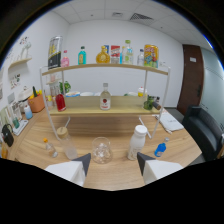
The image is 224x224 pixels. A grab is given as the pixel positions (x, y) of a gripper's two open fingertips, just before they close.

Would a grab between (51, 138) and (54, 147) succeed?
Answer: No

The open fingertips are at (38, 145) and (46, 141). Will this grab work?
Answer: No

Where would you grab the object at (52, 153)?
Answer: [[43, 147], [52, 143]]

